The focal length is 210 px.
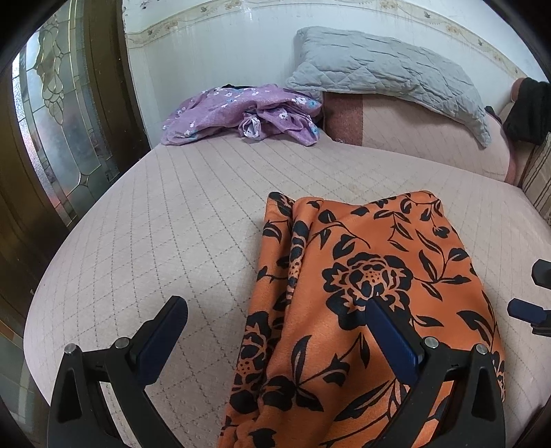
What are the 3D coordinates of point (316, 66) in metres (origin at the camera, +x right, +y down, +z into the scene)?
(0.099, -0.405, 0.377)

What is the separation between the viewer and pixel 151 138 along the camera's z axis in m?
0.851

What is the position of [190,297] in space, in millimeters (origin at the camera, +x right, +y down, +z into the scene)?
(-86, 62, 197)

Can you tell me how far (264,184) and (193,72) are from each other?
793mm

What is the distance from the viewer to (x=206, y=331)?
0.171 meters

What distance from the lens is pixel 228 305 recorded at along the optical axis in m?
0.190

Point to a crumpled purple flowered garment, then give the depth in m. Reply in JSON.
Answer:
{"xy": [248, 113], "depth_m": 0.433}

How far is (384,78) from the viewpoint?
0.345 m

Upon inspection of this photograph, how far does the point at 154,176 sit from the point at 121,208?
0.111 meters

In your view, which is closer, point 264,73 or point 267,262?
point 267,262

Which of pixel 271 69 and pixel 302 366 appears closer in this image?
pixel 302 366

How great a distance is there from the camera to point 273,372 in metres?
0.106

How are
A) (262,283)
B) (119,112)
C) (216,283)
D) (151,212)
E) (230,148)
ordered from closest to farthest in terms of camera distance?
1. (262,283)
2. (216,283)
3. (151,212)
4. (230,148)
5. (119,112)

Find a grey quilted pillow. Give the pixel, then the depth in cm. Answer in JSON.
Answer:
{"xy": [389, 75], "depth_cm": 33.6}

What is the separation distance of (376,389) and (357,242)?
116mm

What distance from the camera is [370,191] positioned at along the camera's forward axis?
32.3 centimetres

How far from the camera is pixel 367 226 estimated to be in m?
0.182

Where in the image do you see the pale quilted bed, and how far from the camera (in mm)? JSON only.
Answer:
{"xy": [178, 224], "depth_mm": 281}

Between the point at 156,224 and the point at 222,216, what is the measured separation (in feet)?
0.351

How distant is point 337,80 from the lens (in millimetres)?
387
